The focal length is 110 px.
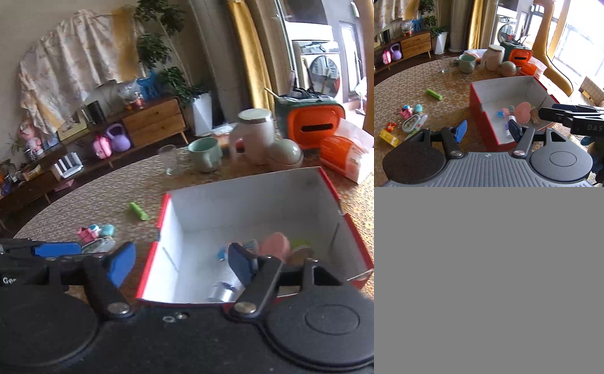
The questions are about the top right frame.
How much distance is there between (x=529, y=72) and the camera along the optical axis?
57.7cm

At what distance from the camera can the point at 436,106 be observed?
1.214 ft

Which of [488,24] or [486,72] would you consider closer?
[486,72]

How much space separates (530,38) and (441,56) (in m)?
2.30

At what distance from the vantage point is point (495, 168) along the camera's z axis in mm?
47

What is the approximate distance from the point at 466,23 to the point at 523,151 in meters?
1.91

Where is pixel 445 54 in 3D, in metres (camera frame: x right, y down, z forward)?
(-0.741, -0.725, 1.694)

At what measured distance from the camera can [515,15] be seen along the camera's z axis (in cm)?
179.8

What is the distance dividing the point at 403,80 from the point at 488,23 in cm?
159.9

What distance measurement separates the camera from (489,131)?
0.24 meters

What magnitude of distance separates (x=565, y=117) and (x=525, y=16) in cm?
291.9

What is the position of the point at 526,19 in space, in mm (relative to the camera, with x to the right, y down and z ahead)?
(990, -1962, 2139)

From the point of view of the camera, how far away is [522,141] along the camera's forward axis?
2.86 inches

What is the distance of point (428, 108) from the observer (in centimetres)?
35.4

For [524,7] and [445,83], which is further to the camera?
[524,7]

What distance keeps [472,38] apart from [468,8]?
54.5 centimetres

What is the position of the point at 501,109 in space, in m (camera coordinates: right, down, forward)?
(0.050, 0.052, 0.405)

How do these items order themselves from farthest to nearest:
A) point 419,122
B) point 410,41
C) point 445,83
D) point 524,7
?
point 524,7, point 410,41, point 445,83, point 419,122

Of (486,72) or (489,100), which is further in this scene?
(486,72)

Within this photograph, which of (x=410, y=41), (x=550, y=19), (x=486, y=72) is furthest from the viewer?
(x=410, y=41)

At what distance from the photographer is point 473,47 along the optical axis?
1.70 metres

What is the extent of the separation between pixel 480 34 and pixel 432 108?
165.4cm

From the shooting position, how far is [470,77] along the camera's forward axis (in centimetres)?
52.3
